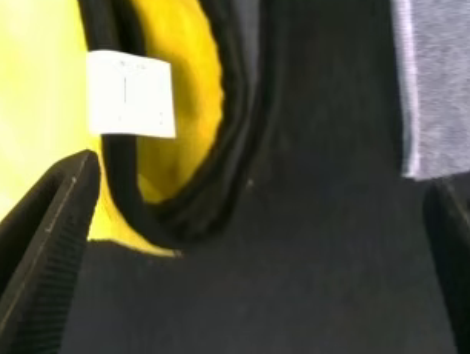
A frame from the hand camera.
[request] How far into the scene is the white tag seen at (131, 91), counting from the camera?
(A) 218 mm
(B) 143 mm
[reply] (B) 143 mm
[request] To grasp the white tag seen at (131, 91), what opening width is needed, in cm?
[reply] 2.5 cm
